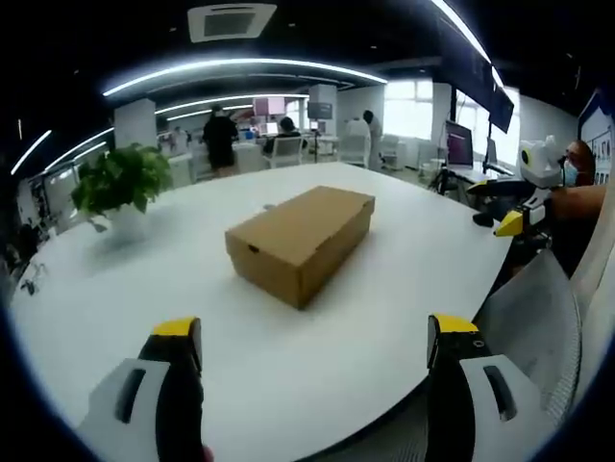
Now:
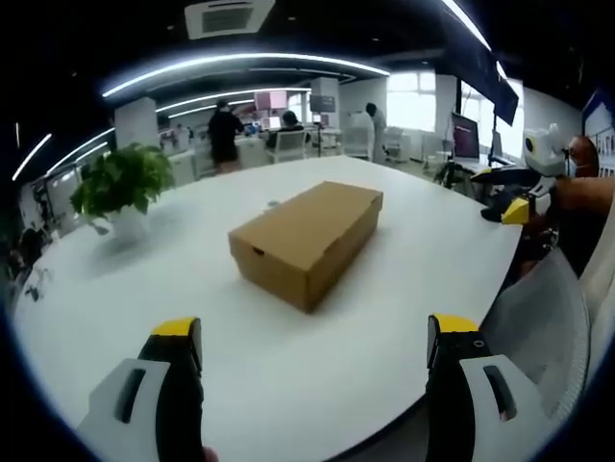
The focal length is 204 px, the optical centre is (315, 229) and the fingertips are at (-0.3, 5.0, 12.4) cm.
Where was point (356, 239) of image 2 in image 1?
[348, 240]
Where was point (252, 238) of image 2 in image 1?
[247, 236]
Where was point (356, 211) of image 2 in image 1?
[348, 213]
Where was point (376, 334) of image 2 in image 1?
[368, 332]
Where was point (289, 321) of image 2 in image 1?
[283, 319]
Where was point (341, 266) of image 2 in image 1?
[333, 265]
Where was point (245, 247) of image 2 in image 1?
[241, 245]
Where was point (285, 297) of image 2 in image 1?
[279, 295]
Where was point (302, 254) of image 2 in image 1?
[295, 251]
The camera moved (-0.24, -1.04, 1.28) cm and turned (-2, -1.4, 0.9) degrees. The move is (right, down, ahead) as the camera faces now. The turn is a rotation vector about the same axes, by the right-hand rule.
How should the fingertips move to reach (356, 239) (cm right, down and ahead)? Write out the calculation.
Match in image 1: (348, 240)
Lens distortion: small
Corrected for the turn = (348, 240) rotated by (2, 1.4, -0.9) degrees = (353, 232)
Disparity in y = 232 - 239 = -7 px, too small to triangulate
Estimated depth ≈ 35.4 cm
Right of the camera = (x - centre x) * depth / focal length = (356 - 315) * 35.4 / 204 = 7.1 cm
Down from the camera = (y - centre y) * depth / focal length = (239 - 229) * 35.4 / 204 = 1.7 cm
From the fingertips = (right, down, depth) - fingertips = (7.1, 1.7, 35.4) - (-0.3, 5.0, 12.4) = (7.4, -3.3, 23.0) cm
Between the fingers? no
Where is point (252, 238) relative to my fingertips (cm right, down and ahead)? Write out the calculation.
Match in image 1: (247, 236)
Lens distortion: small
Corrected for the turn = (247, 236) rotated by (2, 1.4, -0.9) degrees = (253, 230)
Disparity in y = 230 - 238 = -8 px, too small to triangulate
Estimated depth ≈ 28.9 cm
Right of the camera ≈ -9.2 cm
Down from the camera ≈ 1.3 cm
From the fingertips = (right, down, depth) - fingertips = (-9.2, 1.3, 28.9) - (-0.3, 5.0, 12.4) = (-8.9, -3.7, 16.5) cm
Between the fingers? no
